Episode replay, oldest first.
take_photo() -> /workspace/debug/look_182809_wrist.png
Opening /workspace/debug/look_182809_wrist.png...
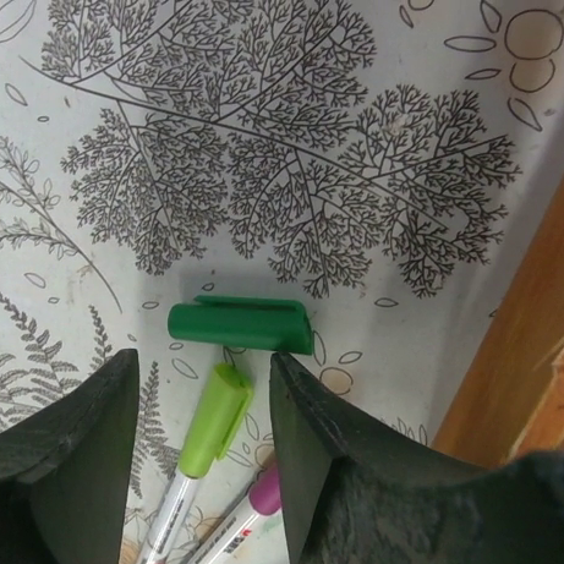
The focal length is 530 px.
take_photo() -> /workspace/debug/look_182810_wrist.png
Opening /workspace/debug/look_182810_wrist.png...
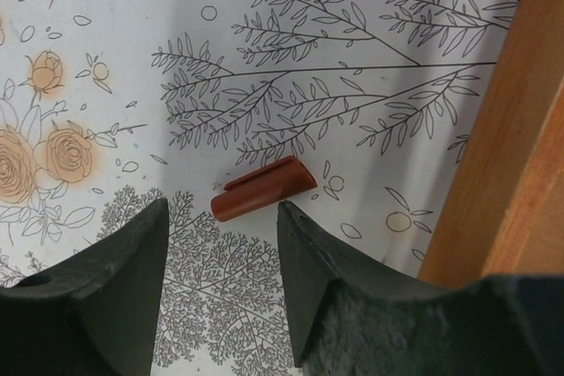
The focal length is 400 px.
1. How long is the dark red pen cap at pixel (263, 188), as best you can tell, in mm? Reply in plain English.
The length of the dark red pen cap at pixel (263, 188) is about 41 mm.
